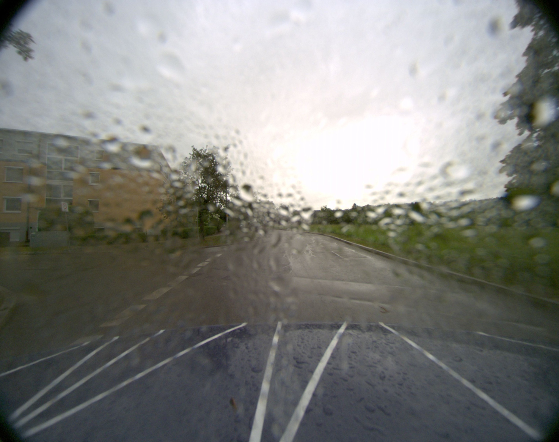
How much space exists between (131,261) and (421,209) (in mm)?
79411

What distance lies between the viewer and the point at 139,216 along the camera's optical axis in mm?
20583

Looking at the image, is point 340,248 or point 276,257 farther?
point 340,248

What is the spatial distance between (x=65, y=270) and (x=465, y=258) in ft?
44.8

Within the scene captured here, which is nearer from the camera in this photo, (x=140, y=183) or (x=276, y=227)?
(x=140, y=183)

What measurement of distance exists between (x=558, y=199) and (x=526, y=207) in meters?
2.31

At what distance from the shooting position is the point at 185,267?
749 cm

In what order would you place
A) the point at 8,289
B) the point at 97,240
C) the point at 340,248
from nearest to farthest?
the point at 8,289
the point at 340,248
the point at 97,240

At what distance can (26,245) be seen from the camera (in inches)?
578

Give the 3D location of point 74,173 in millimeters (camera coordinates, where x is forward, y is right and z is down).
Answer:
(18930, -19872, -4821)

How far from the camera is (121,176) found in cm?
2021

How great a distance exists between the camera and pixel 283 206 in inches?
3076

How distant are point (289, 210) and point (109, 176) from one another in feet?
200

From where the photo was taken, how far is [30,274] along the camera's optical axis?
663 cm

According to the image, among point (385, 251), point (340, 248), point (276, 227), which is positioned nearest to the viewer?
point (385, 251)

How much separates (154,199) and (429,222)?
89578 millimetres

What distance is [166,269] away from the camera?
7233 millimetres

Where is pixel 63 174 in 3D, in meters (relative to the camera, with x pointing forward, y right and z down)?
(20.91, -23.16, -5.15)

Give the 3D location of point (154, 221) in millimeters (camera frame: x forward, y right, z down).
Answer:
(21001, -13541, -231)

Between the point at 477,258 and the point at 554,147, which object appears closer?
the point at 554,147

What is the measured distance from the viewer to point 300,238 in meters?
17.2

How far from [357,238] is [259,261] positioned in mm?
9269

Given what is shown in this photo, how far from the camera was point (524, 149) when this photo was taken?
420 centimetres
